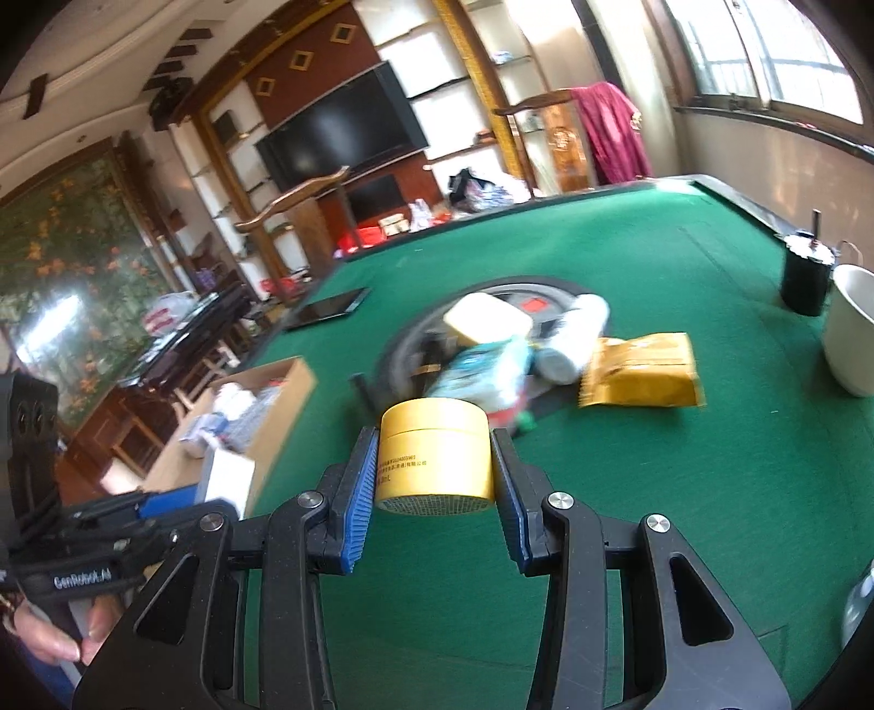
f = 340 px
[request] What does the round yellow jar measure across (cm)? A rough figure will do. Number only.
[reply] 4
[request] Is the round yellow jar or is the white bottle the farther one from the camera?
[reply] white bottle
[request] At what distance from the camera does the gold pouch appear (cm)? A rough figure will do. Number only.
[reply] 17
